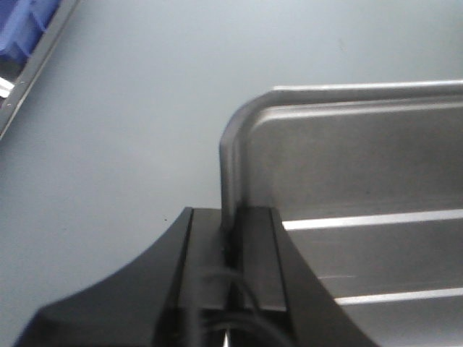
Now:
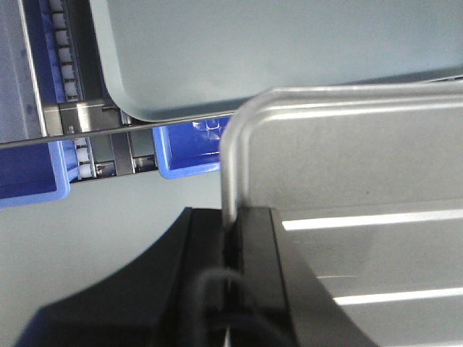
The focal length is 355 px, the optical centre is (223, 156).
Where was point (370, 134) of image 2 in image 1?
[370, 135]
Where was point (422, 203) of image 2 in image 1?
[421, 202]
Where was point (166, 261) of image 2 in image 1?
on the gripper
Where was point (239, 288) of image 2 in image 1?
on the gripper
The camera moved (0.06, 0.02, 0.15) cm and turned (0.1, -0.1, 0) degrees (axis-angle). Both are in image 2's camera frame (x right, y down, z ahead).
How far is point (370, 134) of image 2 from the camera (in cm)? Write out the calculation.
Match in image 1: (370, 135)
Lens distortion: small
Without the rotation = (370, 135) rotated by (-0.1, 0.1, 0) degrees = (371, 136)
Shift in y = 136 − 134 = 2 px, too small to triangulate
Depth by eye ≈ 12.9 cm
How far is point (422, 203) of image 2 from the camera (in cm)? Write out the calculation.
Match in image 1: (421, 202)
Lens distortion: small
Without the rotation = (421, 202) rotated by (-0.1, 0.1, 0) degrees = (422, 203)
Shift in x = 422 − 422 = 0 px, too small to triangulate
Depth by eye ≈ 14.5 cm
